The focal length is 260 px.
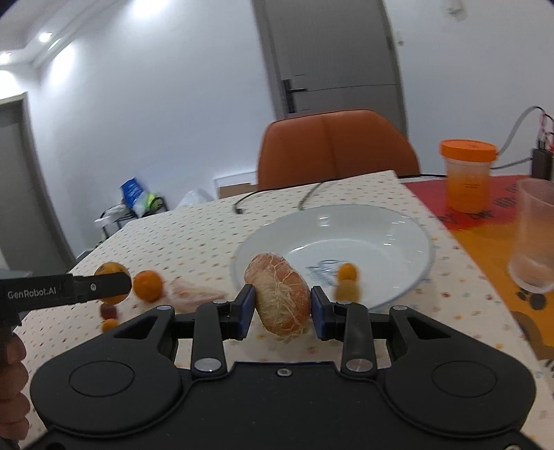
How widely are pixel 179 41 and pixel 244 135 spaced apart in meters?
0.91

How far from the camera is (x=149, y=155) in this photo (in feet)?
5.86

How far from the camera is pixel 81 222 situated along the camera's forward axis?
2112 mm

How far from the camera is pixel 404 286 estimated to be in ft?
0.64

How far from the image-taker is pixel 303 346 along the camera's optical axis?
20.0cm

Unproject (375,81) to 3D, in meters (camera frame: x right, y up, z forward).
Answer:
(0.604, 0.982, 1.442)

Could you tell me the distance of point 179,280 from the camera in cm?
30.6

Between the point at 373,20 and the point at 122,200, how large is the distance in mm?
2359

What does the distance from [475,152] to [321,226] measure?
0.852ft

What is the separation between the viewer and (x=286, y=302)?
4.79 inches

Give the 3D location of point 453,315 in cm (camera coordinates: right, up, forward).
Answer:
(14.9, -7.7, 18.3)

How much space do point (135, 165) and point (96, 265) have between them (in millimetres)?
1747

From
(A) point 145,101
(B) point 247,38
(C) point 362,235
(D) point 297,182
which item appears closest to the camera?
(C) point 362,235

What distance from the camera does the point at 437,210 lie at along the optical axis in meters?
0.37

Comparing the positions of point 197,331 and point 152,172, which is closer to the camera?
point 197,331

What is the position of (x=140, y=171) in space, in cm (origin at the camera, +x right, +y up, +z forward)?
(-117.4, 47.0, 184.7)

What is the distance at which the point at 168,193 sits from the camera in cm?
191.1

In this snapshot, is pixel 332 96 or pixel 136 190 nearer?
pixel 332 96

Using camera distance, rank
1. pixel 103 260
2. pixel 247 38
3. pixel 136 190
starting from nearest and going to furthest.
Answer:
pixel 103 260, pixel 247 38, pixel 136 190

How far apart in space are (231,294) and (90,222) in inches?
104.69

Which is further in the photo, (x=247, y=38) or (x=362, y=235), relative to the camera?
(x=247, y=38)

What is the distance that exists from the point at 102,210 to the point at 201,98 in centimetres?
144.8

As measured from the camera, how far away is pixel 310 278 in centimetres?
27.4
